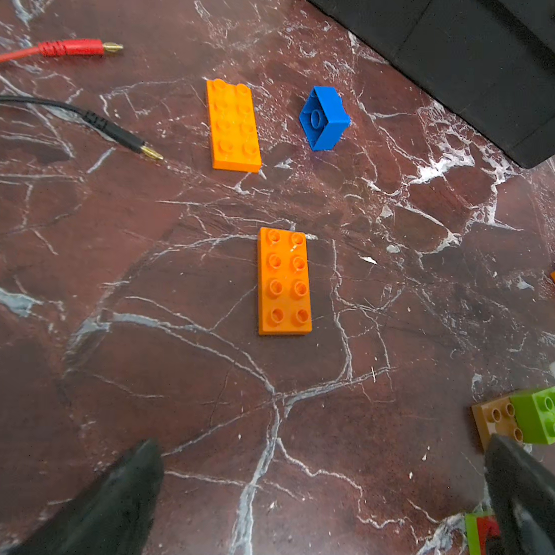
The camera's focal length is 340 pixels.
* **the orange oblong brick at (285, 317) real-world length:** 6.4 cm
* **width (the orange oblong brick at (285, 317)):** 3.2 cm
* **closer: the orange oblong brick at (285, 317) or the lime green brick at (544, 423):** The orange oblong brick
* **the blue square brick at (325, 120) distance from viewpoint:** 25.5 cm
